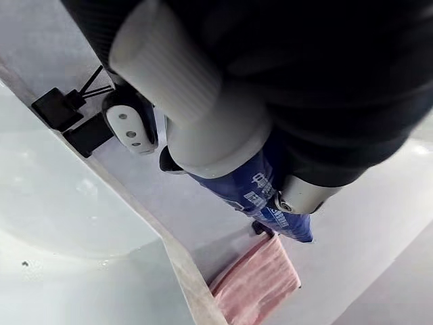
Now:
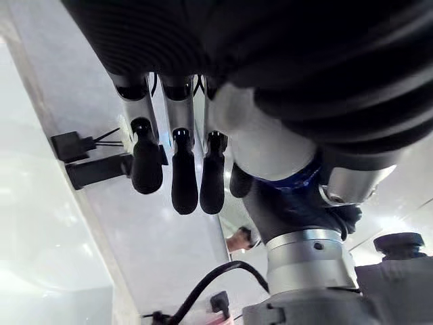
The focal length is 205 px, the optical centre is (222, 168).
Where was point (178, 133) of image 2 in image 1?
moved
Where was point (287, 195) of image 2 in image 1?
moved
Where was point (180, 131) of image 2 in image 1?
moved
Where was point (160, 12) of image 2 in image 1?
on the gripper
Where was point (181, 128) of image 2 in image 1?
moved
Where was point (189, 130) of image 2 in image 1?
moved
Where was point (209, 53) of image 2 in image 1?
on the gripper
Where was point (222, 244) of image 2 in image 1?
hidden
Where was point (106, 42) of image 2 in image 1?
on the gripper
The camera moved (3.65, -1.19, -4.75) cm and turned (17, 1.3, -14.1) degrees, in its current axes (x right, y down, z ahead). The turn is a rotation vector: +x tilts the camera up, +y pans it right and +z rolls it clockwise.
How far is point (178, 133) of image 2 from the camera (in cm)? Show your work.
In image 1: it moved, so can't triangulate
Depth ≈ 14.5 cm
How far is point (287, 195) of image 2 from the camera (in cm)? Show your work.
In image 1: it moved, so can't triangulate
Depth ≈ 14.6 cm
